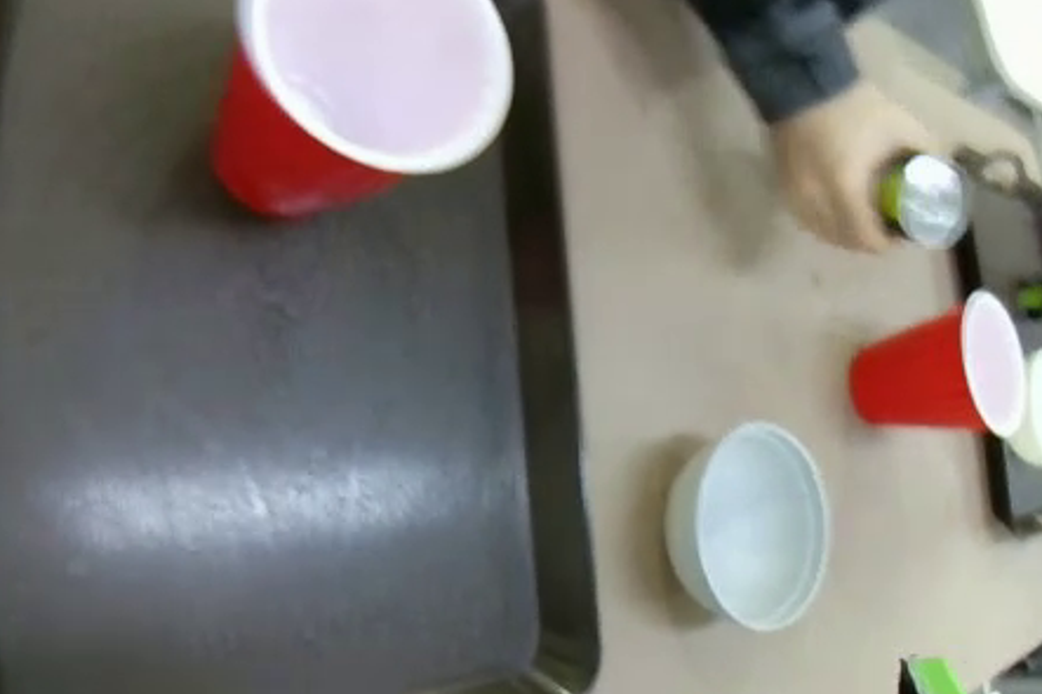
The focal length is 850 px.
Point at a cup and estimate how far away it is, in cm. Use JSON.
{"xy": [949, 372], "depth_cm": 54.1}
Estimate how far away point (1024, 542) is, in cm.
81.9
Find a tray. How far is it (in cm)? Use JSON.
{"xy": [264, 462], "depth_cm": 32.3}
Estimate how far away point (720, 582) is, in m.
0.488
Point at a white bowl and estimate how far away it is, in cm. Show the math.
Pixel: (746, 521)
Edges: (747, 424), (747, 626)
Apparent span = 626 - 424 = 202 px
Actual span ≈ 11.4 cm
Depth = focal length × actual span / apparent span = 850 × 11.4 / 202 = 48.0 cm
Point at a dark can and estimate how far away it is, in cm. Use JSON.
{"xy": [923, 198], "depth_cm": 45.6}
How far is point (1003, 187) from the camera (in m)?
0.877
